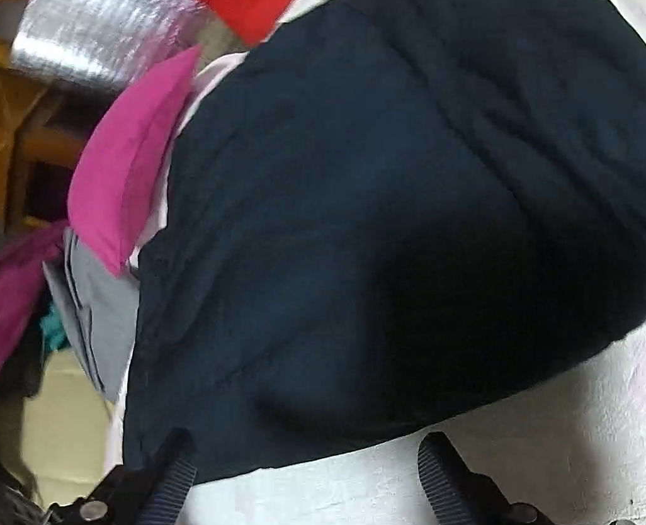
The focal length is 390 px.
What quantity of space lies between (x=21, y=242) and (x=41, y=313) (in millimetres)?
367

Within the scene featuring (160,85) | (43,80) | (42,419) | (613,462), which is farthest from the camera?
(43,80)

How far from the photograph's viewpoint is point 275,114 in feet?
0.81

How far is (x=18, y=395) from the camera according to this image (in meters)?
0.69

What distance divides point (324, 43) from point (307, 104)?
2.28 inches

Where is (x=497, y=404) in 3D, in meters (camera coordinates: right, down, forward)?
(0.072, 0.055, 0.139)

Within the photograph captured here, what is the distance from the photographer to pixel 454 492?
0.256 feet

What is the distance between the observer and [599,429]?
0.10 meters

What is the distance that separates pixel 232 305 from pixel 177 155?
216mm

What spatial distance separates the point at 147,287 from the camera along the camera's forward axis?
15.76 inches

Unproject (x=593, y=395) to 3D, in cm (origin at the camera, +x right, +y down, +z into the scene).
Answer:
(9.8, 4.2, 10.8)

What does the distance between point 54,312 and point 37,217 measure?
44.7cm

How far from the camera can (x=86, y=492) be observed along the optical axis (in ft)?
1.98

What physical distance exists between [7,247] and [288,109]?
1.18m

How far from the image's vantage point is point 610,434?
0.10 meters

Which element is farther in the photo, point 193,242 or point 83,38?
point 83,38

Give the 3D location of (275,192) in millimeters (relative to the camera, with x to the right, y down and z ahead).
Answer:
(-25, -38, 206)

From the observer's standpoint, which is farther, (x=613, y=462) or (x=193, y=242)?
(x=193, y=242)

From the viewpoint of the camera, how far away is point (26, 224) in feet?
3.29

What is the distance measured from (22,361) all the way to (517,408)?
0.96 meters

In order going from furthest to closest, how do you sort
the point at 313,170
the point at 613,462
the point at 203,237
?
the point at 203,237
the point at 313,170
the point at 613,462

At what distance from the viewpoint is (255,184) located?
0.739 feet

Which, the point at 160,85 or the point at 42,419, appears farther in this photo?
the point at 42,419
